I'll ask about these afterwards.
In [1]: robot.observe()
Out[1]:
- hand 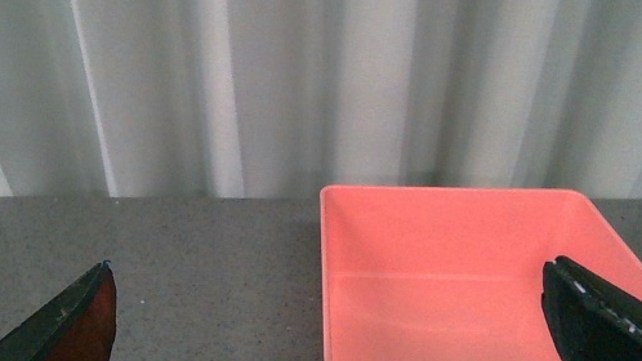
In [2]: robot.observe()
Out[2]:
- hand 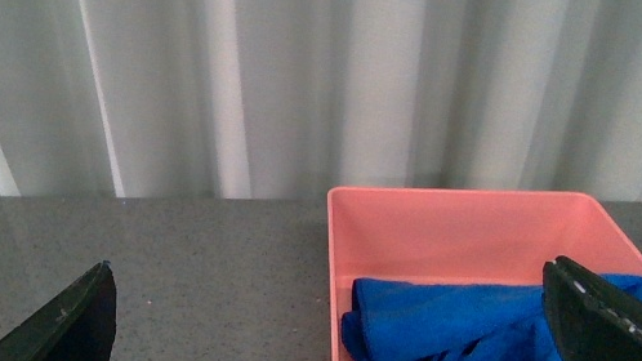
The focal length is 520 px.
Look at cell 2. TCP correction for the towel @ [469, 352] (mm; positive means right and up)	134, -242
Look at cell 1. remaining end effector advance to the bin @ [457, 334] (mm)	244
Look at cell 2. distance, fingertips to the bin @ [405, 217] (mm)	414
